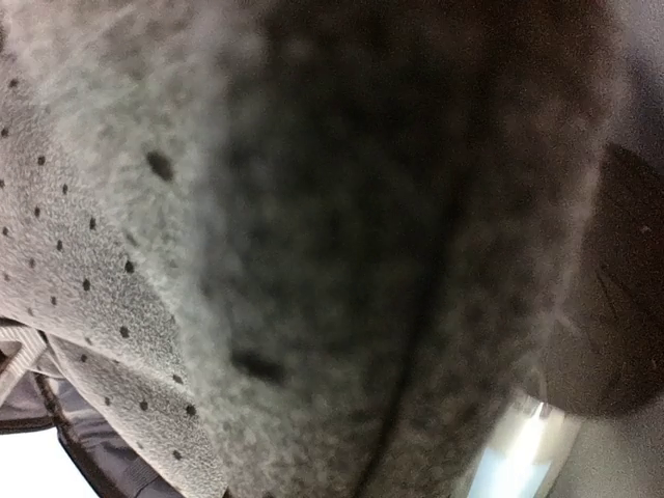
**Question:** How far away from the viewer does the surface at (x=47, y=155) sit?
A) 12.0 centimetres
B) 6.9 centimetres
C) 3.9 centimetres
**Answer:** A)

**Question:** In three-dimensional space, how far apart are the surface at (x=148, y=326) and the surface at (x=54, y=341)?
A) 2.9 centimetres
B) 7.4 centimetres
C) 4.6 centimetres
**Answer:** B)

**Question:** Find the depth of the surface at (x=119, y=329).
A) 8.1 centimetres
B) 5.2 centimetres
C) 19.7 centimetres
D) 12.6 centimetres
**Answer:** D)

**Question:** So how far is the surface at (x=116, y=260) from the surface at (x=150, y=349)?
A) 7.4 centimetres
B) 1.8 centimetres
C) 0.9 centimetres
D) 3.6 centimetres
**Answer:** D)

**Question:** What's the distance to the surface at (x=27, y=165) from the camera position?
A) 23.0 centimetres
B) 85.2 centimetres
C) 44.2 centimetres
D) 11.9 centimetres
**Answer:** D)

